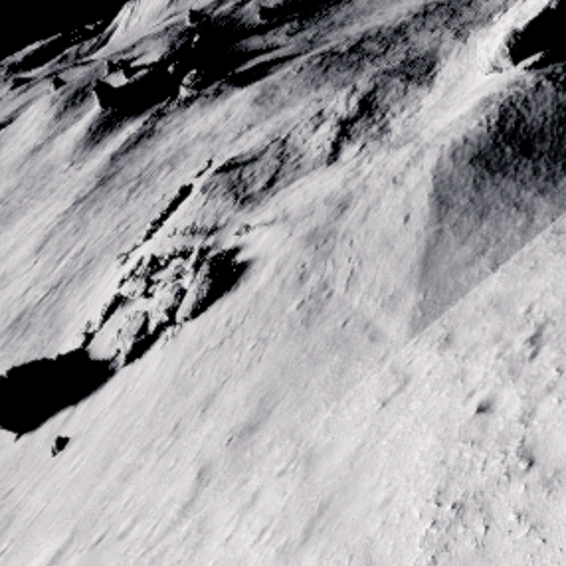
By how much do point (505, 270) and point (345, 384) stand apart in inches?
147

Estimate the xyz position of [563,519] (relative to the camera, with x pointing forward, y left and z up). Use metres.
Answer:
(6.30, -2.71, -2.23)

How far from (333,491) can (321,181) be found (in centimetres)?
1513

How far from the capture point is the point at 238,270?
19.3m

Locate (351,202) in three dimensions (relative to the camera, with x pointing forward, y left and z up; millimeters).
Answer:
(19422, -2152, 2568)

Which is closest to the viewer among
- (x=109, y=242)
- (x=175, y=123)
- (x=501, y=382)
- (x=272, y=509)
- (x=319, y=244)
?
(x=501, y=382)

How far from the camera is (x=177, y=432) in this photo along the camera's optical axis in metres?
14.7

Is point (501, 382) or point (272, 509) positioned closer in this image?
point (501, 382)

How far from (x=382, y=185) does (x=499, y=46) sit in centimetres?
540

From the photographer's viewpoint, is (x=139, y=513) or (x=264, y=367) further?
(x=264, y=367)

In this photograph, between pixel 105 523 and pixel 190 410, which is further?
pixel 190 410

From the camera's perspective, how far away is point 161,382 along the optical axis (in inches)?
688

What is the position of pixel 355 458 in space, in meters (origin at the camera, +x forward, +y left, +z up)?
(9.82, -1.10, -2.53)

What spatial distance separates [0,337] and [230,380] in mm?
28254

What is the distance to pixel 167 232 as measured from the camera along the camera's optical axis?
91.1 ft

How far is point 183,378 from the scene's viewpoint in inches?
657

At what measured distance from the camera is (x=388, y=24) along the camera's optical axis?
170 feet

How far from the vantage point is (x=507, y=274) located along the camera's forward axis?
11732mm

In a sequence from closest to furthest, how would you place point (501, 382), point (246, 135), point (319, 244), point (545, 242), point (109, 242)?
point (501, 382) < point (545, 242) < point (319, 244) < point (109, 242) < point (246, 135)

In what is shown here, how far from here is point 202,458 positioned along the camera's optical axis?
12918 millimetres

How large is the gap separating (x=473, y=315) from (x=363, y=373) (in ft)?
7.76

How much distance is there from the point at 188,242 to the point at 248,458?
14.6m

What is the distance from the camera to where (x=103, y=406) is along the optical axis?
19424 millimetres
